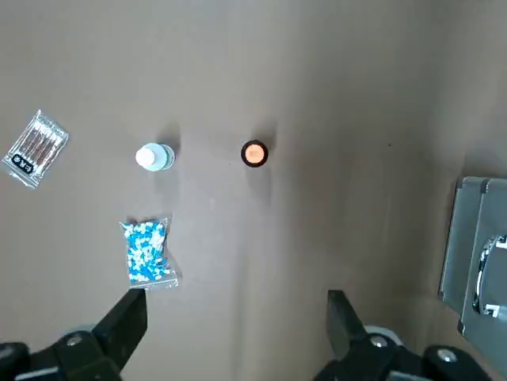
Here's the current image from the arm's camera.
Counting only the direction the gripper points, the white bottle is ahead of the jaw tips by thirty-three centimetres.
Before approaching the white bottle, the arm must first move fifteen centimetres left and seven centimetres up.
